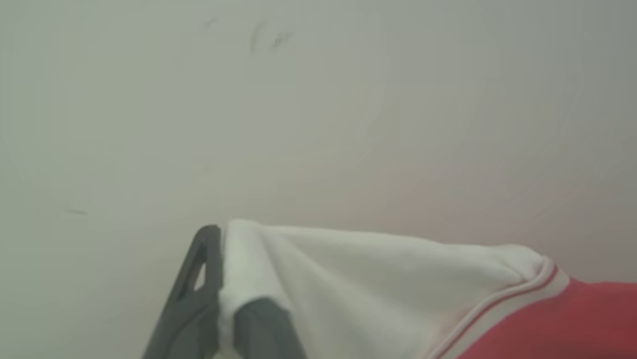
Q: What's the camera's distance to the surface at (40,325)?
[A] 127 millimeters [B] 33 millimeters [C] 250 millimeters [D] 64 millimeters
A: [C]
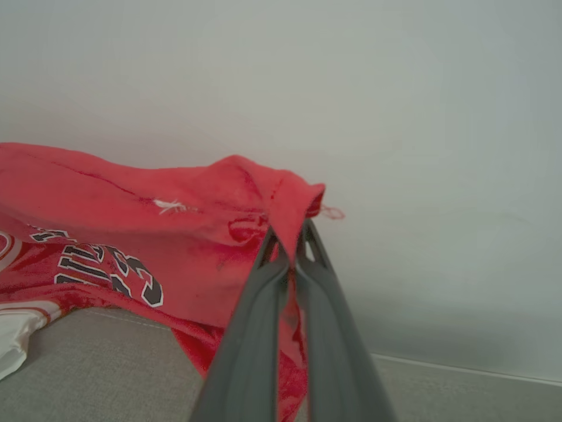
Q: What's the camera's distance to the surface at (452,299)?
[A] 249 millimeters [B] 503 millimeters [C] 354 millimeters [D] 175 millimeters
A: [C]
